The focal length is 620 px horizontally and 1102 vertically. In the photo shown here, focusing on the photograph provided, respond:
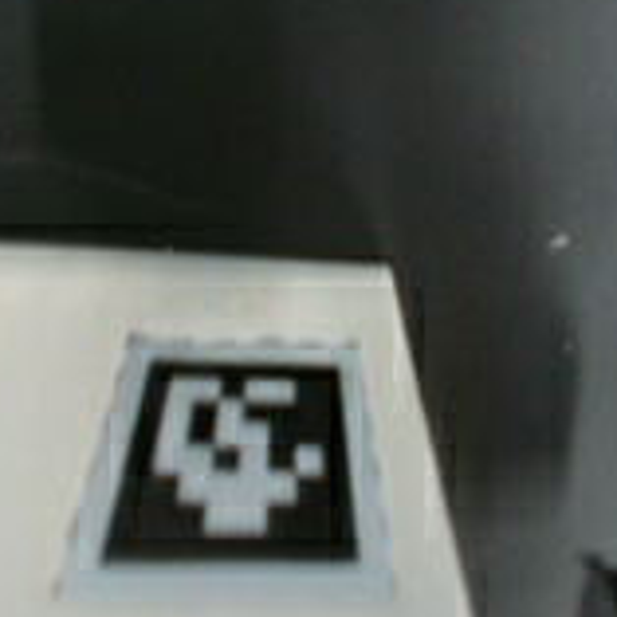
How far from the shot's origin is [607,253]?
0.083m

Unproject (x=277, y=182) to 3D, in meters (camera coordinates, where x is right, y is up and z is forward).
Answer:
(-0.004, 0.009, 0.080)

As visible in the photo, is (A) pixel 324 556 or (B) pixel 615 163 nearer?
(A) pixel 324 556

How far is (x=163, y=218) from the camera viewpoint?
0.264 feet

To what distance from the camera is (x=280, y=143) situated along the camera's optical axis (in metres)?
0.079

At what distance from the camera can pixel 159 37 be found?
2.97 inches

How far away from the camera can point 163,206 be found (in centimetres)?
8.0

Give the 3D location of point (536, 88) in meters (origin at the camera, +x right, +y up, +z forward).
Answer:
(0.029, 0.016, 0.078)

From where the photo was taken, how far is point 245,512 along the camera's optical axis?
0.053m

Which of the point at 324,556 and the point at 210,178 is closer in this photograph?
the point at 324,556

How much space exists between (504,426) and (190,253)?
0.152 ft

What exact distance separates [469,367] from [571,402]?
16mm

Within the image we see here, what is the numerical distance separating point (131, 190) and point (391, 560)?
45 mm

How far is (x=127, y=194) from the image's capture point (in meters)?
0.080

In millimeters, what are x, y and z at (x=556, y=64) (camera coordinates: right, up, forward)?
(31, 17, 77)

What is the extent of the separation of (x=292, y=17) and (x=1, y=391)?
0.129ft

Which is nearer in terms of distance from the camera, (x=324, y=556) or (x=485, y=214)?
(x=324, y=556)

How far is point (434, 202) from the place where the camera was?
0.081m

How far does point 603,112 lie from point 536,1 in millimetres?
13

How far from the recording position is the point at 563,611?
0.316 ft
